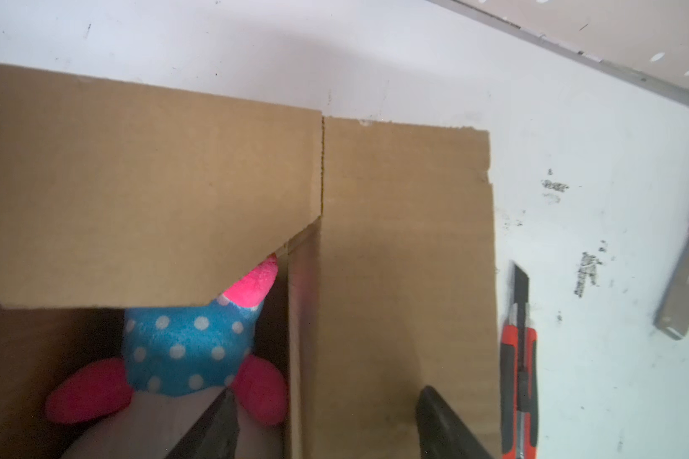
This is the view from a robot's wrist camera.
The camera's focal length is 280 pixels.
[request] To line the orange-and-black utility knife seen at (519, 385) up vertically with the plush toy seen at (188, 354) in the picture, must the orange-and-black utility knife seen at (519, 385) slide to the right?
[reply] No
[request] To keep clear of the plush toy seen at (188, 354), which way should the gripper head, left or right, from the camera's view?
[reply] Right
